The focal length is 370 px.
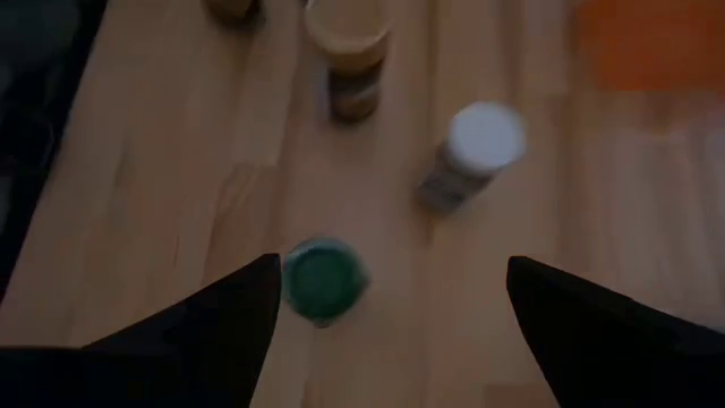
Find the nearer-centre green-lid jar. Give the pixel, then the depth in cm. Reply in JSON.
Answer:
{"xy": [323, 279], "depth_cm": 19.6}

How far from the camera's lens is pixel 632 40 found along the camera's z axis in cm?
38.3

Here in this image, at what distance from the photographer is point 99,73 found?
1.117ft

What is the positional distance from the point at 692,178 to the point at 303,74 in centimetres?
38.5

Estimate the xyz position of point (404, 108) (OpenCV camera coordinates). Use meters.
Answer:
(0.036, -0.094, 0.351)

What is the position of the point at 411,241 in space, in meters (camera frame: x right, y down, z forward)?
(0.039, 0.030, 0.316)

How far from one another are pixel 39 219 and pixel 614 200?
501 millimetres

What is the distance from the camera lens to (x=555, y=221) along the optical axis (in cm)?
32.9

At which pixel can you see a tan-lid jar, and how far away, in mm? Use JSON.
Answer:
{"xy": [348, 51], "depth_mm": 239}

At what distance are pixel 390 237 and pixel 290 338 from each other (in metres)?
0.114

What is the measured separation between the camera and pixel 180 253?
302 mm

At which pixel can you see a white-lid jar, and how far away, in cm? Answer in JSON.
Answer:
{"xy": [482, 143], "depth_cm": 22.6}

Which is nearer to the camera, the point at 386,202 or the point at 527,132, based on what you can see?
the point at 386,202

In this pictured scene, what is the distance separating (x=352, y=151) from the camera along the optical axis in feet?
1.102

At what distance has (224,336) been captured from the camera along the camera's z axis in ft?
0.239

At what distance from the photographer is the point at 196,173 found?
0.321m

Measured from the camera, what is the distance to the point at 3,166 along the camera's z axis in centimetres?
28.0

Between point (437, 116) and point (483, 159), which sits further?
point (437, 116)

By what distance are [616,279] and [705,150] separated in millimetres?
169

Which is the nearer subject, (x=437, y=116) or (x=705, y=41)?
(x=437, y=116)
